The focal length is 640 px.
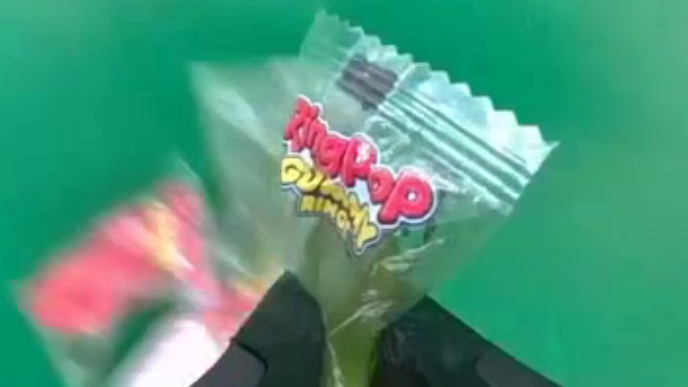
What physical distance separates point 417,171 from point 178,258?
10.8cm

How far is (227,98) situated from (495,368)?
0.338 ft

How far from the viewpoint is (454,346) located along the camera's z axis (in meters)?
0.07

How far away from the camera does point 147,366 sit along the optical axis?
0.573ft

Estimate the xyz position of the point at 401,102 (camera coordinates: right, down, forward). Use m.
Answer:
(0.007, -0.012, 0.084)

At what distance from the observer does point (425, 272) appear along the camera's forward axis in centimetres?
8.1

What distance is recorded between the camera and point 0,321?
18.6 cm

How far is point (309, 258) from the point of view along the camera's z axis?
0.08 m

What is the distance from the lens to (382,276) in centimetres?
8.1

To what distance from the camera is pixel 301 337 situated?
7.6cm

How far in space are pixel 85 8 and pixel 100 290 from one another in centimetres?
7.9

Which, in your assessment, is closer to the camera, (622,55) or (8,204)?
(622,55)

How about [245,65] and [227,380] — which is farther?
[245,65]

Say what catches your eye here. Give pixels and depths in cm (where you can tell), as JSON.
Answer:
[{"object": "clear wrapper", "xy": [346, 296]}, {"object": "clear-wrapped candy", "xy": [387, 194]}, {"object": "red candy", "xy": [133, 282], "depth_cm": 17.6}]

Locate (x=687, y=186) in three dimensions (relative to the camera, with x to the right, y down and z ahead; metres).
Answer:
(0.082, -0.002, 0.158)

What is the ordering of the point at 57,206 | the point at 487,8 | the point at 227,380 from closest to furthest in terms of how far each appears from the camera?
the point at 227,380 → the point at 487,8 → the point at 57,206

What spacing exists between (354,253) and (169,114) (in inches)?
3.70

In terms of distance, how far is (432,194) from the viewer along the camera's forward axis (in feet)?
0.26
